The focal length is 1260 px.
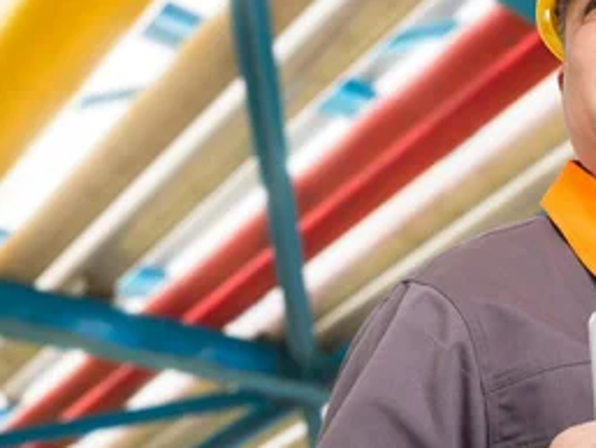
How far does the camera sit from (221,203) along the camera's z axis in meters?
6.17

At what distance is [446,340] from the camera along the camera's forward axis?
1.44m

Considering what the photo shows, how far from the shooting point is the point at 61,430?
6.40 m

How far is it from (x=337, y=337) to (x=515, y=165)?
1800 millimetres

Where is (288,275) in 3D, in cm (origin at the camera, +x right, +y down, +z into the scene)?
(-4, 21, 524)

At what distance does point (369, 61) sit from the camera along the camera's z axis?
17.6ft

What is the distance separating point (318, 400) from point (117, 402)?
1.55m

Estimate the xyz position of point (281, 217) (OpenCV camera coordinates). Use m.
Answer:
(-0.06, -0.03, 4.91)

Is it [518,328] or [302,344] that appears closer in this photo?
[518,328]

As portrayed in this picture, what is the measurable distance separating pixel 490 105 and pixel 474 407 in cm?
368

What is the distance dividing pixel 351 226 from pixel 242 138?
2.39 ft

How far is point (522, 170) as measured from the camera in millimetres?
5601

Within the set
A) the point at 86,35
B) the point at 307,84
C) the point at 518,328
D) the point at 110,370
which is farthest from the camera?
the point at 110,370

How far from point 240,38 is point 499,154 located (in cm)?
163

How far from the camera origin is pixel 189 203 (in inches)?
226

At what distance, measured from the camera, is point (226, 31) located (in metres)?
4.70

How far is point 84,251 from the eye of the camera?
19.8 ft

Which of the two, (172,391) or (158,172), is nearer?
(158,172)

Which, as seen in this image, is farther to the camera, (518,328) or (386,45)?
(386,45)

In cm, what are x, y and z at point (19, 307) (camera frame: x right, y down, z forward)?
(-127, 38, 577)

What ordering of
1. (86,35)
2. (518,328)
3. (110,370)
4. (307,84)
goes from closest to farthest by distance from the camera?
(518,328) < (86,35) < (307,84) < (110,370)

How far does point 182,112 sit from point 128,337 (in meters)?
1.39

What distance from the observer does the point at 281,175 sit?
187 inches
